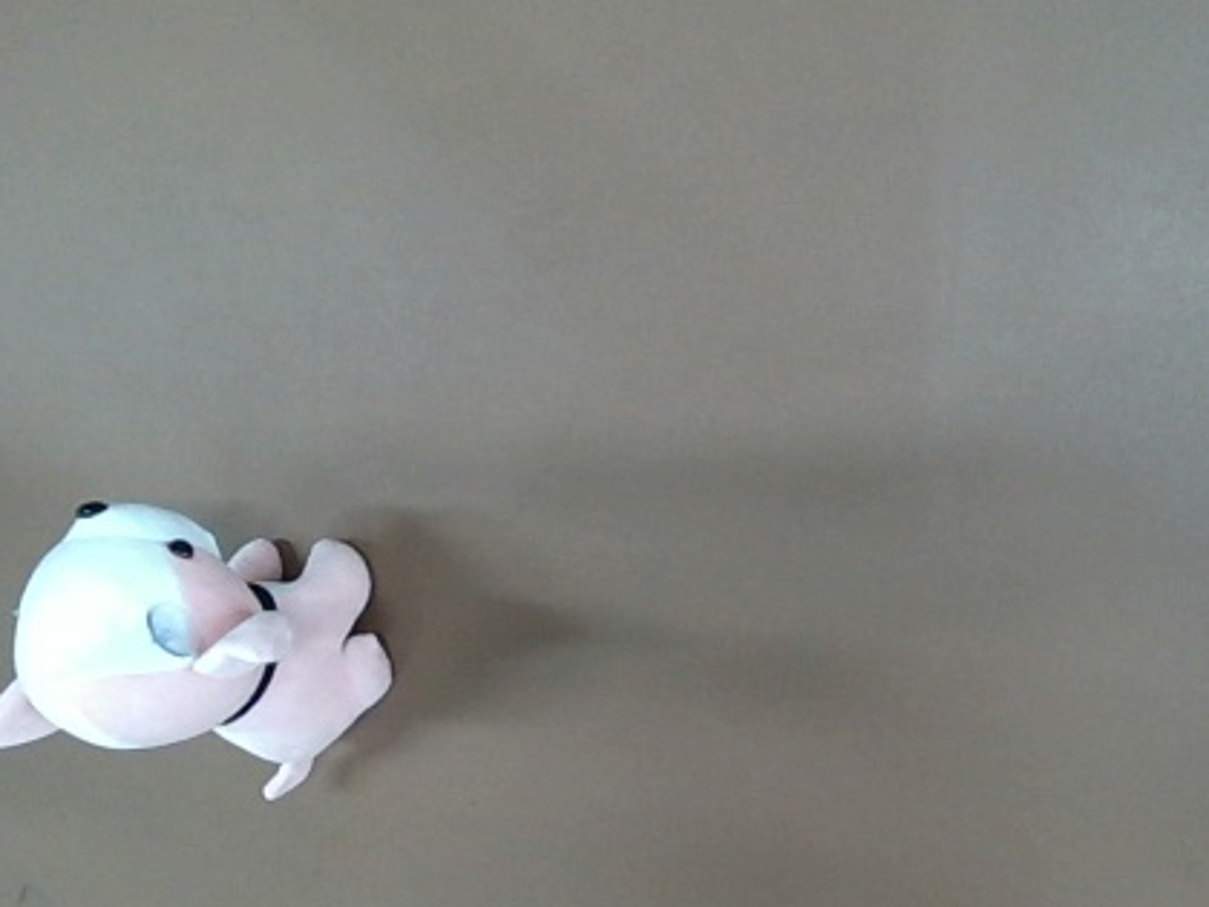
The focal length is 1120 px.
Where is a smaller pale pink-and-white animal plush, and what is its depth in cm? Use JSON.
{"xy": [154, 643], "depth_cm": 47.3}
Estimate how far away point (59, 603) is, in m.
0.475
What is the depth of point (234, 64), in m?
0.592
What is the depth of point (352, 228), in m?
0.590
